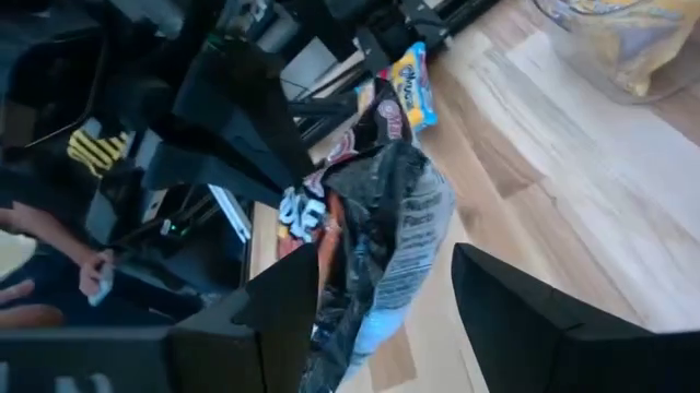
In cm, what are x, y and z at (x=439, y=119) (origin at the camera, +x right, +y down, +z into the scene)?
(10.0, -10.0, 44.2)

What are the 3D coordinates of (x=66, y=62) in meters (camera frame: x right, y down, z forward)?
(-0.118, -0.055, 0.139)

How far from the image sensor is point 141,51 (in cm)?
15.3

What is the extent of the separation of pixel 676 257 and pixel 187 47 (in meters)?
0.31

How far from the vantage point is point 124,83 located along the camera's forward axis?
0.507 ft

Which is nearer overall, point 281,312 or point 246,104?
point 281,312

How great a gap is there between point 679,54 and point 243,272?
1.828ft

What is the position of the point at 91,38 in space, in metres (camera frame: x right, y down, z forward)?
(-0.110, -0.065, 0.141)

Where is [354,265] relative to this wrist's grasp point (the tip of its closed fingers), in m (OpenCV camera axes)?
(-0.012, 0.006, 0.017)

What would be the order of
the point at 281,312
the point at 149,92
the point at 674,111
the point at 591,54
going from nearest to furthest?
the point at 281,312 → the point at 149,92 → the point at 674,111 → the point at 591,54

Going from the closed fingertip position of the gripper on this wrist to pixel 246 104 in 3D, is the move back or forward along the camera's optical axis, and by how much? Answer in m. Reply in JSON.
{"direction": "forward", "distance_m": 0.053}

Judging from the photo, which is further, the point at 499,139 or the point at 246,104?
the point at 499,139

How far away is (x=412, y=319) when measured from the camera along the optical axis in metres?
0.32

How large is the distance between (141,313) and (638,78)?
153.4cm

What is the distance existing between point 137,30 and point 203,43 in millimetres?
27

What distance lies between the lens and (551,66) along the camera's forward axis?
1.213 ft

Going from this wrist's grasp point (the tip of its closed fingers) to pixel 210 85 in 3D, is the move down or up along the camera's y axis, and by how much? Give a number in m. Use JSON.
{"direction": "up", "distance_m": 0.067}

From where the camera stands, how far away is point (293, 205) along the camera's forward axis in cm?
14.8

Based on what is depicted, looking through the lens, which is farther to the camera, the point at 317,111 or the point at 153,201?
the point at 317,111

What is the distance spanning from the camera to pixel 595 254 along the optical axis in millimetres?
253

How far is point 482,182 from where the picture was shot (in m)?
0.35

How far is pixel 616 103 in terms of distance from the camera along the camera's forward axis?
302 mm

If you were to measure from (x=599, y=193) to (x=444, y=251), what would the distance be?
136mm

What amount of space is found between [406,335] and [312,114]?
428 mm

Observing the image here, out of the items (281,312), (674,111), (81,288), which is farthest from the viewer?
(81,288)

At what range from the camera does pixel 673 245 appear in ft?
0.75

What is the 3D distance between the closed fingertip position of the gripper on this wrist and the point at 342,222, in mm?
28
